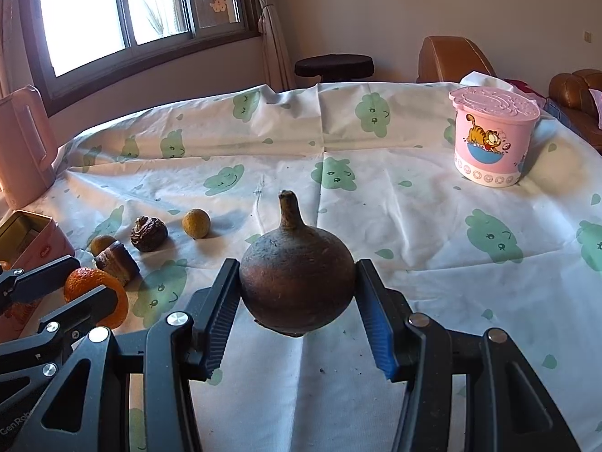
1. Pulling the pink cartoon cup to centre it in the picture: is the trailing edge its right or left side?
right
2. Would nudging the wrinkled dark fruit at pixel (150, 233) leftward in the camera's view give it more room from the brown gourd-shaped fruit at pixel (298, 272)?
yes
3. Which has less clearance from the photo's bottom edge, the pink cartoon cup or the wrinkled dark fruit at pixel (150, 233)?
the wrinkled dark fruit
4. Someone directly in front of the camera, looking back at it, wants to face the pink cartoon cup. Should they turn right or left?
left
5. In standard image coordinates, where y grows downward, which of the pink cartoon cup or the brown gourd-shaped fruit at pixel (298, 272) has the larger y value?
the brown gourd-shaped fruit
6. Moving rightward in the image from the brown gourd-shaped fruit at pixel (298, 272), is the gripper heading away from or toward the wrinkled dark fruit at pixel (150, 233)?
away from
